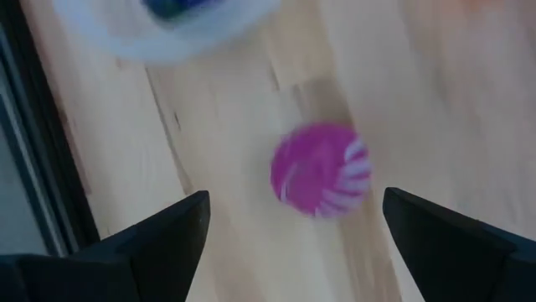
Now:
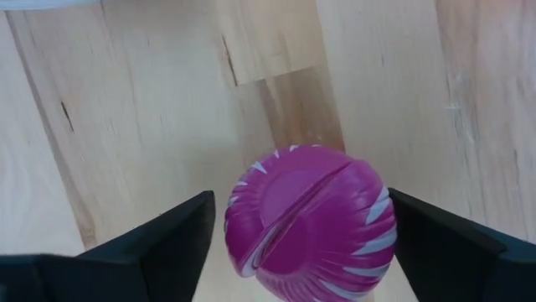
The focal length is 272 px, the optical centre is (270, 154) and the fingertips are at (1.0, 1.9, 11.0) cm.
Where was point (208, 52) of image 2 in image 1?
[260, 72]
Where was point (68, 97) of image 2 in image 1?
[178, 112]
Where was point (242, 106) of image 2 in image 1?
[282, 104]
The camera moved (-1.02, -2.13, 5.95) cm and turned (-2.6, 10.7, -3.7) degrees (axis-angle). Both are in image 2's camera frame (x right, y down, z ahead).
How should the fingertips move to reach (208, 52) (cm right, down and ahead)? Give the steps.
Same point in image 1: (260, 72)
Lens distortion: small
Without the rotation = (260, 72) rotated by (2.6, -10.7, 3.7) degrees = (214, 54)
Parallax in x = 214 - 208 = 6 px, too small to triangulate
Estimated depth ≈ 11.2 cm
Right of the camera = (x - centre x) * depth / focal length = (208 - 270) * 11.2 / 272 = -2.6 cm
Down from the camera = (y - centre y) * depth / focal length = (52 - 154) * 11.2 / 272 = -4.2 cm
Offset = (right, down, depth) - fingertips = (-2.6, -4.2, 11.2) - (1.0, 1.9, 11.0) = (-3.6, -6.1, 0.2) cm
Between the fingers? no
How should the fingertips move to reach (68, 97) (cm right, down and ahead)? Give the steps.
Same point in image 1: (178, 112)
Lens distortion: small
Without the rotation = (178, 112) rotated by (2.6, -10.7, 3.7) degrees = (119, 87)
Parallax in x = 119 - 68 = 51 px
Pixels from centre = 119 - 270 = -151 px
Depth = (focal length * move right - pixels from centre * move ahead) / parallax = (272 * (-1.02) - (-151) * 5.95) / 51 = (-277.44 - (-898.45)) / 51 = 621.01 / 51 = 12.2 cm
Right of the camera = (x - centre x) * depth / focal length = (68 - 270) * 12.2 / 272 = -9.1 cm
Down from the camera = (y - centre y) * depth / focal length = (97 - 154) * 12.2 / 272 = -2.6 cm
Offset = (right, down, depth) - fingertips = (-9.1, -2.6, 12.2) - (1.0, 1.9, 11.0) = (-10.1, -4.5, 1.2) cm
Between the fingers? no
